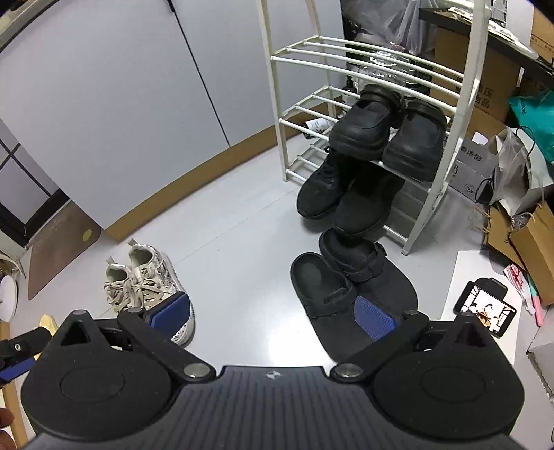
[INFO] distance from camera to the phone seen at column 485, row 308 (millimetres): 396
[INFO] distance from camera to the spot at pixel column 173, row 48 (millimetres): 449
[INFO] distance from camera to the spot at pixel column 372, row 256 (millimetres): 474
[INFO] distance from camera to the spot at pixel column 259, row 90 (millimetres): 656
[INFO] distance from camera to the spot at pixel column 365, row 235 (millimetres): 550
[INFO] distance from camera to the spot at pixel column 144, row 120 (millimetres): 547
